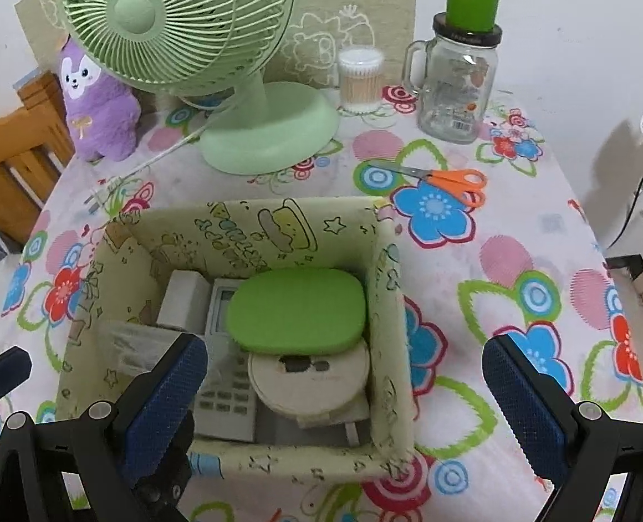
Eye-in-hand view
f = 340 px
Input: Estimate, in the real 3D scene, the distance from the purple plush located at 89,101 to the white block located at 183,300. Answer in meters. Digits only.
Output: 0.324
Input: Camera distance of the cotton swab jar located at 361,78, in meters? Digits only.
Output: 0.354
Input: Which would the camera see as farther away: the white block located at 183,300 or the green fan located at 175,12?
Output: white block
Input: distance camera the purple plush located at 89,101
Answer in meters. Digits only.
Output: 0.331
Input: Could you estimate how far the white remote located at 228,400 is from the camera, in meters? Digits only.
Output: 0.211
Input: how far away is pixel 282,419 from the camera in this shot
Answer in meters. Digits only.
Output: 0.219
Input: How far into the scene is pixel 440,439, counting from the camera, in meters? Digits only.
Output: 0.205
